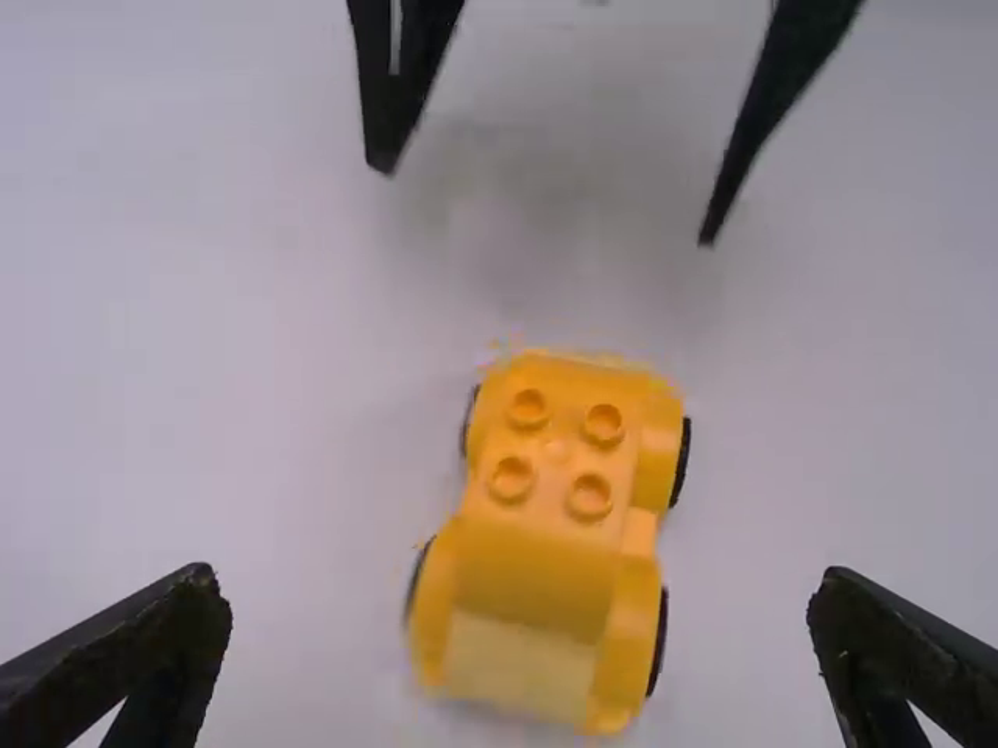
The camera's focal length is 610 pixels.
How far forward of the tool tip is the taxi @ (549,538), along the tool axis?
3.0 centimetres.
